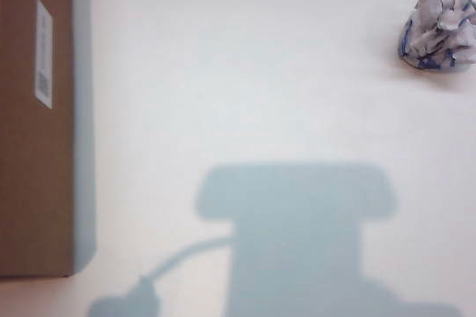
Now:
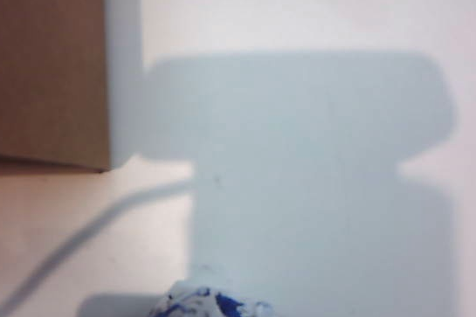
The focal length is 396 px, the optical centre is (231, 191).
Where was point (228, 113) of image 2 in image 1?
[133, 236]
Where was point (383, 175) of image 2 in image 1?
[225, 268]
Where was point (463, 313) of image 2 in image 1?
out of view
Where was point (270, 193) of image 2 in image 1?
[159, 283]
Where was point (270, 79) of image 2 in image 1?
[157, 215]
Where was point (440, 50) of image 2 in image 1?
[251, 194]
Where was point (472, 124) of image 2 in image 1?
[273, 235]
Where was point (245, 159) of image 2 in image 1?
[144, 263]
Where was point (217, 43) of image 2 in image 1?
[125, 196]
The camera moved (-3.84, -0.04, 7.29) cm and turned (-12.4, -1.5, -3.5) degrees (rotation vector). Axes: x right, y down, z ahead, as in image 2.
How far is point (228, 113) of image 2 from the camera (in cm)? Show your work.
Same point in image 1: (133, 236)
Lens distortion: small
Without the rotation = (133, 236) rotated by (12.4, 1.5, 3.5) degrees = (144, 144)
Shift in x = 144 - 228 = -84 px
Pixels from centre = 144 - 231 = -87 px
Depth = (focal length · move right - pixels from centre · move ahead) / shift = (396 · (-3.84) - (-87) · 7.29) / (-84) = (-1520.64 - (-634.23)) / (-84) = -886.41 / (-84) = 10.6 cm
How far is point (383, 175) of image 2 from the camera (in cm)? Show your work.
Same point in image 1: (225, 268)
Lens distortion: small
Without the rotation = (225, 268) rotated by (12.4, 1.5, 3.5) degrees = (233, 181)
Shift in x = 233 - 383 = -150 px
Pixels from centre = 233 - 231 = 2 px
Depth = (focal length · move right - pixels from centre · move ahead) / shift = (396 · (-3.84) - 2 · 7.29) / (-150) = (-1520.64 - 14.58) / (-150) = -1535.22 / (-150) = 10.2 cm
